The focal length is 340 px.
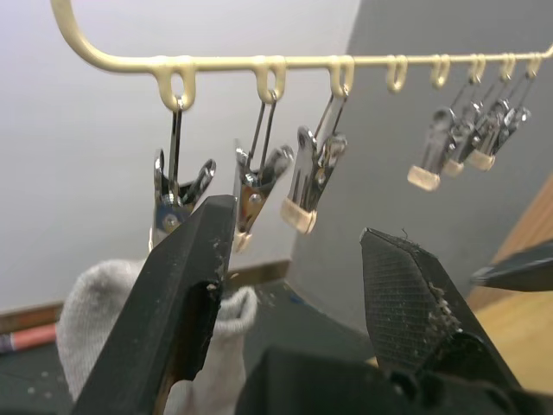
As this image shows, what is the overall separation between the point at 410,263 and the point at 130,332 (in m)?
0.062

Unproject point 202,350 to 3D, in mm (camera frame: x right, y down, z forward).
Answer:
(-15, 29, 67)

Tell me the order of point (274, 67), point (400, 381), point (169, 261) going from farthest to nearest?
point (274, 67), point (169, 261), point (400, 381)

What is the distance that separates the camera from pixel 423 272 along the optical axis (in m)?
0.075

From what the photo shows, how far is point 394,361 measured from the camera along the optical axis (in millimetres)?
74

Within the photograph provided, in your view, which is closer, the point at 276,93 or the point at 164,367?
the point at 164,367

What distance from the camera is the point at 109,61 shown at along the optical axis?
0.110 meters

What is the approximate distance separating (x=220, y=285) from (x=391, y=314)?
0.041 m

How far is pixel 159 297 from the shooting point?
6.3 cm

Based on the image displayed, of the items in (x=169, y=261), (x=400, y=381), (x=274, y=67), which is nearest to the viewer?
(x=400, y=381)

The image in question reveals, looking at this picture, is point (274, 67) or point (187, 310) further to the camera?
point (274, 67)

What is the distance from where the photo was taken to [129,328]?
0.198 feet

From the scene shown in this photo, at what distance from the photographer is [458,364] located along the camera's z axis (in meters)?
0.063

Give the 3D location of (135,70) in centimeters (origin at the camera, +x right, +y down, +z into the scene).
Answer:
(-4.8, -4.6, 11.3)

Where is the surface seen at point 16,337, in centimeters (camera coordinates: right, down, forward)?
(-65.6, 32.8, 84.3)

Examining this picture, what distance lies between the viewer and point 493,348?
61 millimetres

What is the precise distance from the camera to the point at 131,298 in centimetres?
6.4

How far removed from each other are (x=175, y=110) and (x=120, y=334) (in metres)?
0.094

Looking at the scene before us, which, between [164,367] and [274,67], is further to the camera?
[274,67]

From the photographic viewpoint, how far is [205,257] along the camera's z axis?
7.0cm

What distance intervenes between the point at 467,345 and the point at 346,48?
1044 millimetres

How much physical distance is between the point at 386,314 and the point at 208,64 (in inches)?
4.13

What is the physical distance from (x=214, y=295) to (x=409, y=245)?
0.052 m
